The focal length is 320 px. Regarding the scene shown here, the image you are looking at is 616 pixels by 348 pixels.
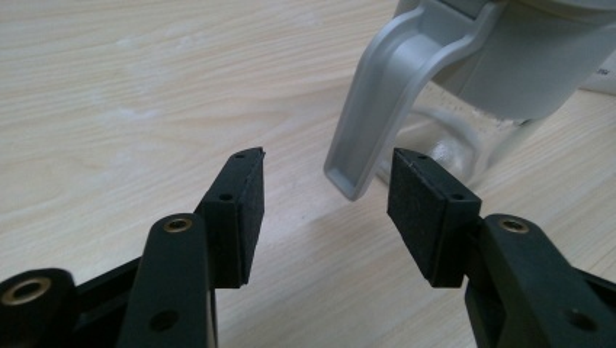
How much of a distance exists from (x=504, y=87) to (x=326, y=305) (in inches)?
4.29

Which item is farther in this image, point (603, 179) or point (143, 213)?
point (603, 179)

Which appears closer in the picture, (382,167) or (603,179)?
(382,167)

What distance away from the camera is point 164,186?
0.16 metres

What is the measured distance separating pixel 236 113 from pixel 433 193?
14.5 cm

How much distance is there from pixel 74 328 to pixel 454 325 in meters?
0.14

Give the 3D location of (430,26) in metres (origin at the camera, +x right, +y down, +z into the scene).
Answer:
(0.042, -0.051, 0.107)

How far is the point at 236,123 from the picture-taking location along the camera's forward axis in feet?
0.63

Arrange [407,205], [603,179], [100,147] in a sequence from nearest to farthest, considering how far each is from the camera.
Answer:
[407,205] < [100,147] < [603,179]

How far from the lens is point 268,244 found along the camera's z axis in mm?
148

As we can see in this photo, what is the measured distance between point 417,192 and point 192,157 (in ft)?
0.41

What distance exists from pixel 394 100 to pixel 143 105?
157 millimetres

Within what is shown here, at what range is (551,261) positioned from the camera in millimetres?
61

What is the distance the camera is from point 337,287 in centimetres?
14.0

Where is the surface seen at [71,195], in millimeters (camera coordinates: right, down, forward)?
(-114, 10, 151)

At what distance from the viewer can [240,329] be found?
125mm

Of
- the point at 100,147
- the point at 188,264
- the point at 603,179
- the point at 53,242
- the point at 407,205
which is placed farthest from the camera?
the point at 603,179

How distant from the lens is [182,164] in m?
0.17

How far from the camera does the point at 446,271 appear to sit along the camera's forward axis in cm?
8.4

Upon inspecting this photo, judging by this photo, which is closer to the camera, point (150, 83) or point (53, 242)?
point (53, 242)

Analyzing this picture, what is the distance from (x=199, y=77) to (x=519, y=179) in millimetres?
215

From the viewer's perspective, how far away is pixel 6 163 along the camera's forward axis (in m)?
0.16

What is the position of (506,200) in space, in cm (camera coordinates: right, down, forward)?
(11.4, 1.5, 18.0)
